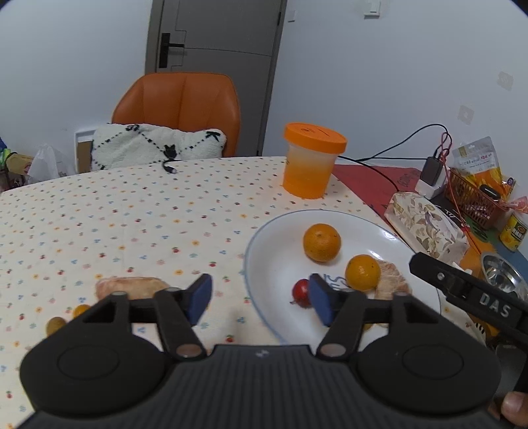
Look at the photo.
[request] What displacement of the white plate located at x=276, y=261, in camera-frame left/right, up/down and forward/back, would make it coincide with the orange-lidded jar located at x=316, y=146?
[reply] 6.4 centimetres right, 14.7 centimetres up, 9.1 centimetres forward
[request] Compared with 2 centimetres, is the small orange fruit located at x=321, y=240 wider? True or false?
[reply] True
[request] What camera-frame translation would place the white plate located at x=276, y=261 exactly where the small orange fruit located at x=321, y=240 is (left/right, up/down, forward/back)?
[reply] 4.8 centimetres right, 2.1 centimetres up, 0.5 centimetres forward
